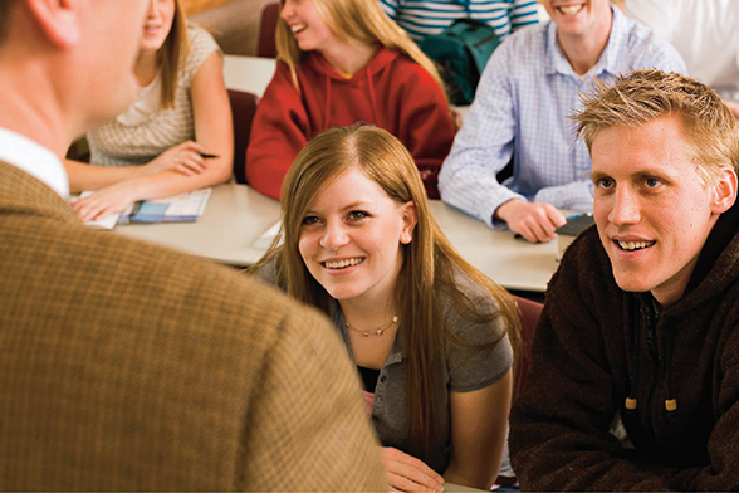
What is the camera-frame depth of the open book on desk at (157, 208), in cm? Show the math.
Edge pixels: (88, 224), (207, 202)
True span across the line of sight ≈ 30.9 cm
Span in pixels = √((207 - 88)² + (224 - 202)²) = 121 px
Focal length ≈ 1080 px
Distance from the camera = focal length · true span / span in pixels = 1080 · 30.9 / 121 = 275.8 cm
